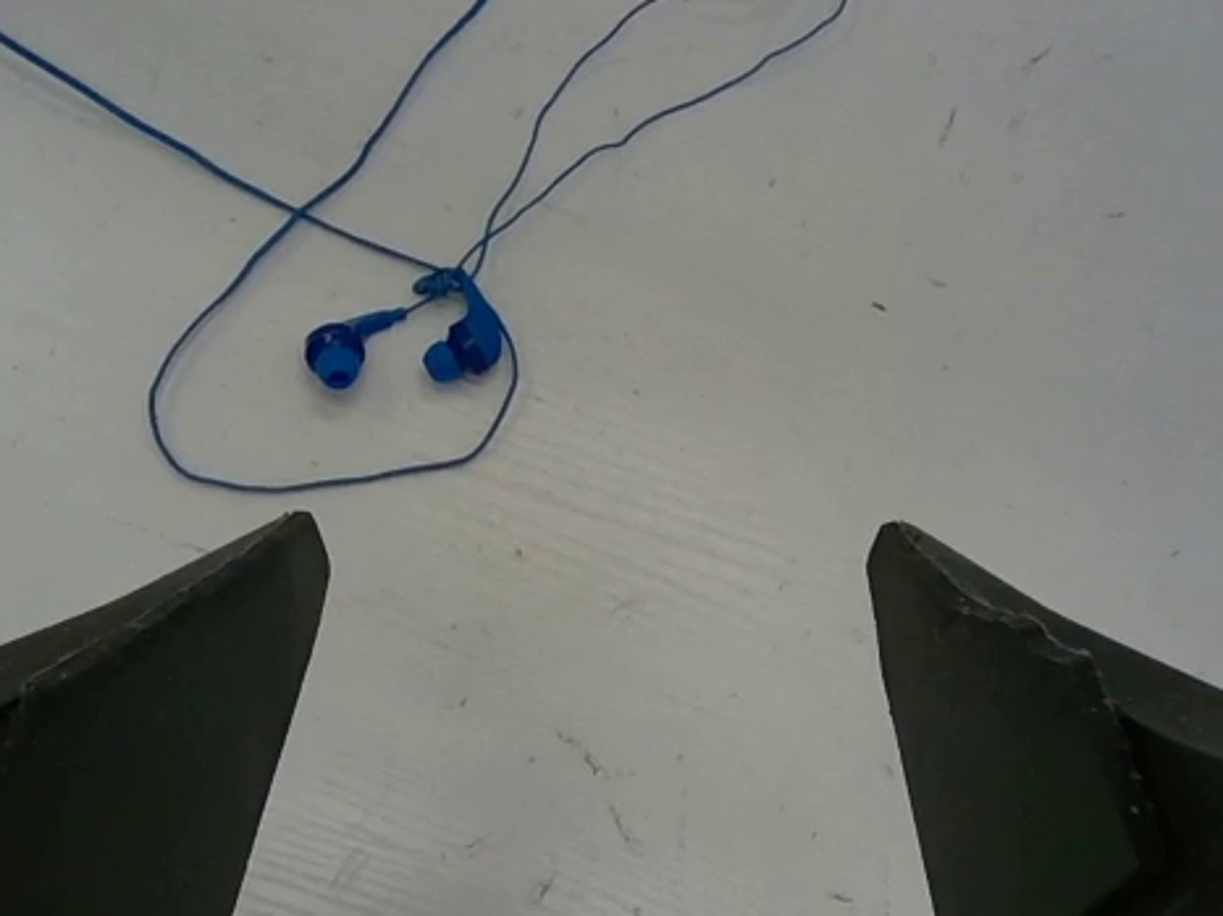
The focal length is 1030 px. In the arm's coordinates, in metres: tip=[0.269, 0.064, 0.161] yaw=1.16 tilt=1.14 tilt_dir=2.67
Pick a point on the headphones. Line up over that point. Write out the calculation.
Headphones: at (471, 345)
Going straight down, the gripper lands at: (548, 617)
Error right in the image ≈ -0.024 m
Error up in the image ≈ 0.072 m
Image right, in the arm's axes = (cos(yaw), sin(yaw)) = (cos(1.16), sin(1.16)) = (0.399, 0.917)
Image up, in the arm's axes = (-sin(yaw), cos(yaw)) = (-0.917, 0.399)
Move = error right * image right + error up * image up = -0.024 * (0.399, 0.917) + 0.072 * (-0.917, 0.399) = (-0.076, 0.007) m
Goal = tip + move = (0.269, 0.064) + (-0.076, 0.007) = (0.193, 0.071) m
Distance to move = sqrt((-0.076)^2 + 0.007^2) = 0.076 m
Lined up to begin with (within 0.02 m)? 0.076 >= 0.02, so no
